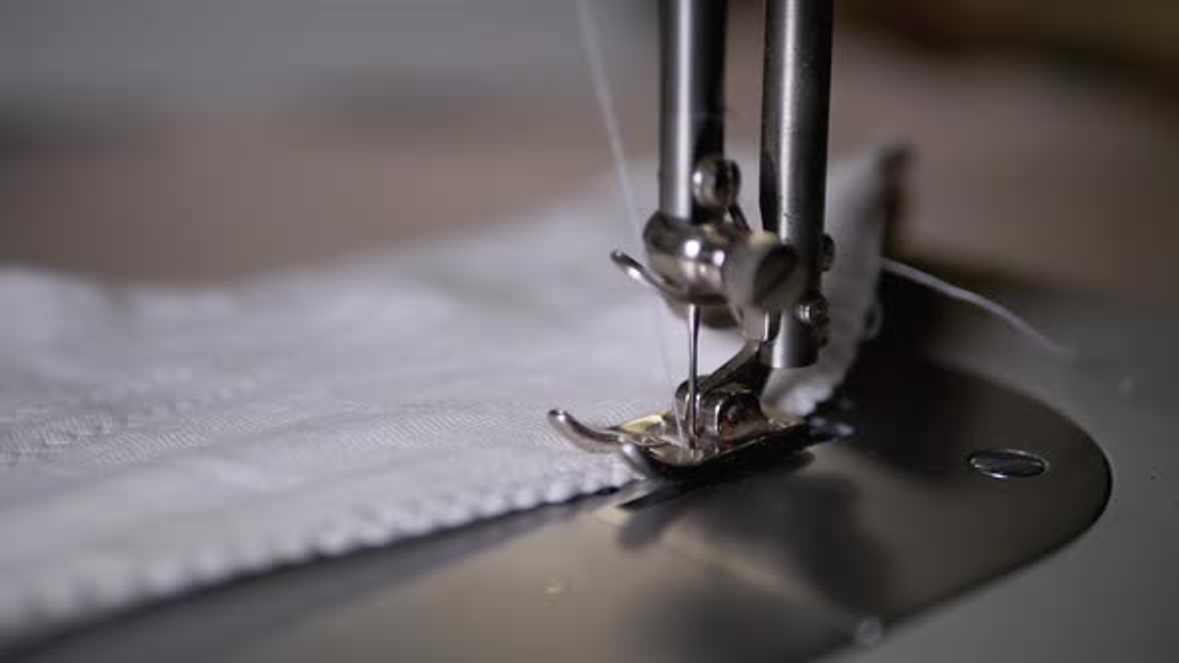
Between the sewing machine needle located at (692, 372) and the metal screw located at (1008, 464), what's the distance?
35 mm.

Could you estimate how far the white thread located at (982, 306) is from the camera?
252 mm.

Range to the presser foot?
202 mm.

